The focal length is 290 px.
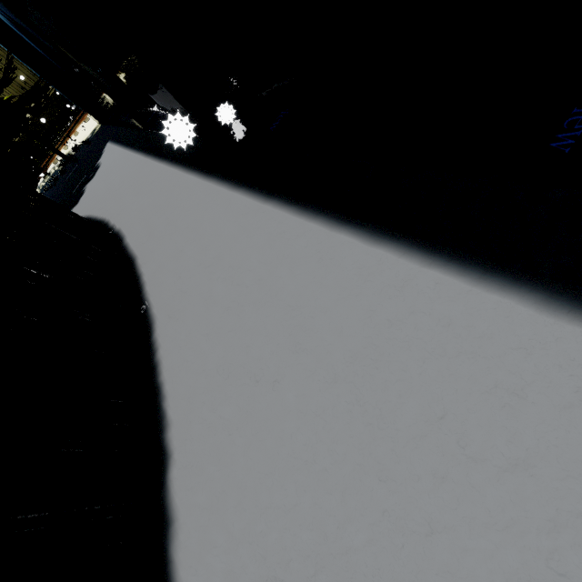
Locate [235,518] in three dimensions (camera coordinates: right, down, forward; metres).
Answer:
(-0.30, 1.24, 1.58)

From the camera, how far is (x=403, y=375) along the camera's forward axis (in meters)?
1.41

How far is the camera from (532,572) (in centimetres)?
95

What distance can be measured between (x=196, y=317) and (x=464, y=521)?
2159mm

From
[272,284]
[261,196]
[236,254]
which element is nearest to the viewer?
[272,284]

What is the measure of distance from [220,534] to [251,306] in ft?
4.48

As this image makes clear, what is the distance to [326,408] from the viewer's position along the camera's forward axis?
156 cm

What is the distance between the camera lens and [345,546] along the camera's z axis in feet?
4.12

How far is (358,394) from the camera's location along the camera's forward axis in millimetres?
1486

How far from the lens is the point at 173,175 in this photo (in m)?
4.32

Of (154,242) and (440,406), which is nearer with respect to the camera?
(440,406)

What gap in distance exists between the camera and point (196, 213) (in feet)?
11.1

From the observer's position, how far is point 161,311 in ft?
9.59

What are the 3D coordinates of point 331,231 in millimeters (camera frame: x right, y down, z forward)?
(289, -426, 2080)

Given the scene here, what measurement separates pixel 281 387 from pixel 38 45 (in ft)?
40.3

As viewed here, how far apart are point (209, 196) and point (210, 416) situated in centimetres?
243

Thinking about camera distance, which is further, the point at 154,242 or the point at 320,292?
the point at 154,242

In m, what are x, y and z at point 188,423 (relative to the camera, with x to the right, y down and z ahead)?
(-0.73, 0.94, 2.07)

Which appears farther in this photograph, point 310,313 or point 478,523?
point 310,313

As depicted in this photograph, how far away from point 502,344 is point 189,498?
6.38 feet

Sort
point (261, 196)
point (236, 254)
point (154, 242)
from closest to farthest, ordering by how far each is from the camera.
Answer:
point (236, 254)
point (261, 196)
point (154, 242)

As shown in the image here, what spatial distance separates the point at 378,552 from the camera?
119 centimetres

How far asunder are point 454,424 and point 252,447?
109 cm
